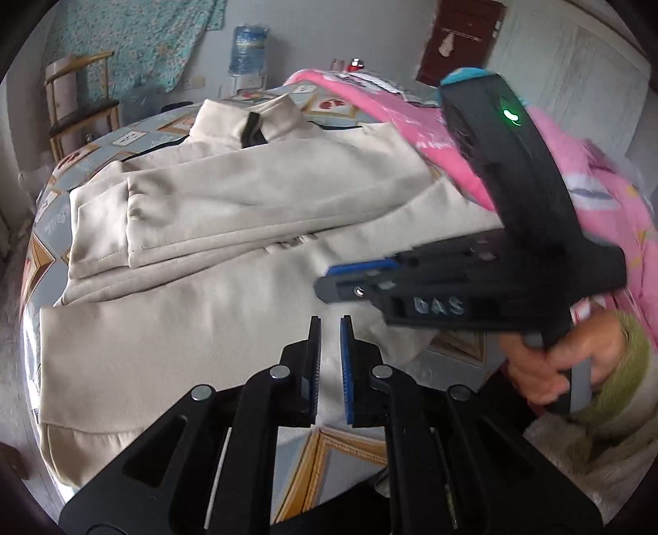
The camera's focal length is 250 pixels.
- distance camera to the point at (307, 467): 11.0 cm
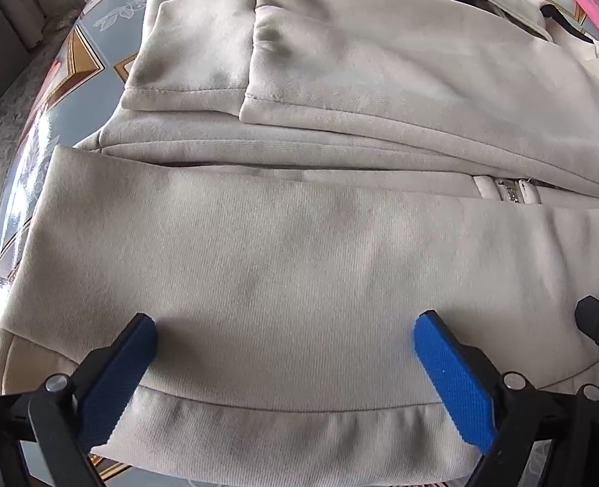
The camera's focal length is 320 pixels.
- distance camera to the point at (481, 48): 17.3 cm
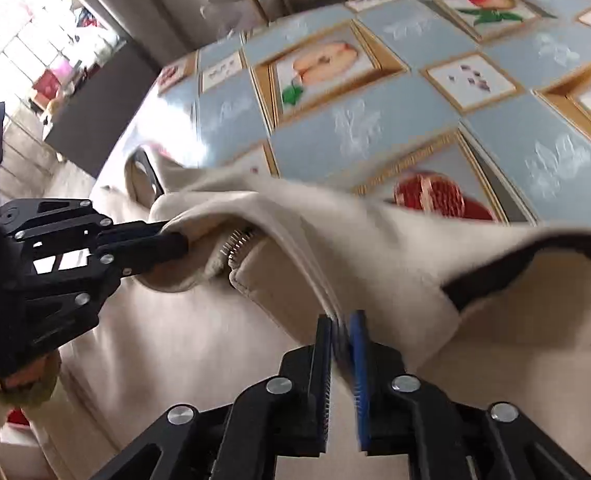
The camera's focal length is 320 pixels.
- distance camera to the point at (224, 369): 17.8 cm
